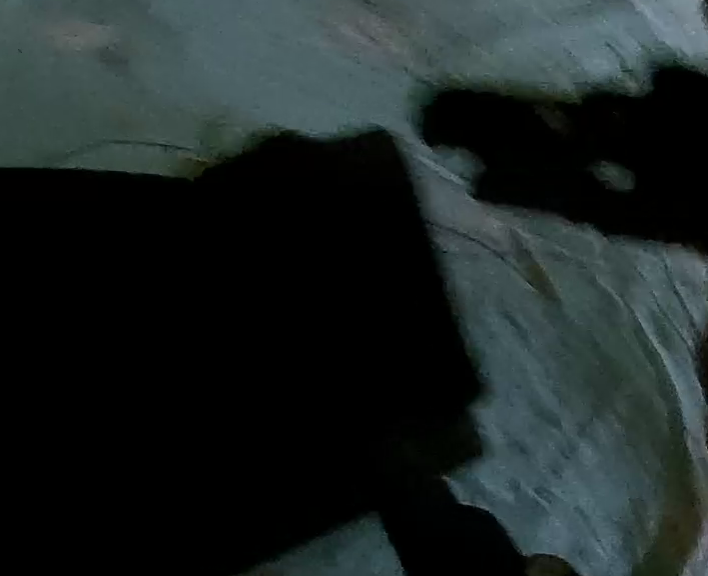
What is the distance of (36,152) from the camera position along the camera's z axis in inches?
9.94

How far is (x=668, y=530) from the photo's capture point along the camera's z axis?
0.969 ft

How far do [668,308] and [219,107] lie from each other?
0.305 metres

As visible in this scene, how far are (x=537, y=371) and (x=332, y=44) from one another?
0.231m

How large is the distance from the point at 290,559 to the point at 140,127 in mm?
210

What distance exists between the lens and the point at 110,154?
0.268 meters

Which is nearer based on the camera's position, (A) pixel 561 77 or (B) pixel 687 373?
(B) pixel 687 373

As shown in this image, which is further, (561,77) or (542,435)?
(561,77)

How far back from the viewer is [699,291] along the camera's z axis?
39.0cm

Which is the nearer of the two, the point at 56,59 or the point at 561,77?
the point at 56,59

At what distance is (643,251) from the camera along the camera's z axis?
380mm

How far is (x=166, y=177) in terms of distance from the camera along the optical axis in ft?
0.820

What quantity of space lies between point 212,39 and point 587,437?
300 mm

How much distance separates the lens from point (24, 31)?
0.277m

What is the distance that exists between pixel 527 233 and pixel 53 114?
265mm

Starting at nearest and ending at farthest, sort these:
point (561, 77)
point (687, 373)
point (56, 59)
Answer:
point (56, 59) → point (687, 373) → point (561, 77)

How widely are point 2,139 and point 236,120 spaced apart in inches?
4.73

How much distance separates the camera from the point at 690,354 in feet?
1.176

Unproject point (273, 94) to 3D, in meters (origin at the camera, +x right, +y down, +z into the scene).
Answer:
(-0.042, -0.107, 0.329)

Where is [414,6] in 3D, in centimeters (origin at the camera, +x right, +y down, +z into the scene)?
(5.5, -20.5, 42.4)

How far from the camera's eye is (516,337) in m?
0.312

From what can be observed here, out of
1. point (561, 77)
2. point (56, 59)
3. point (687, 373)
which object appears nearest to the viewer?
point (56, 59)

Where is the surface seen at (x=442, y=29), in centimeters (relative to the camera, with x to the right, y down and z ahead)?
(7.4, -18.6, 42.4)
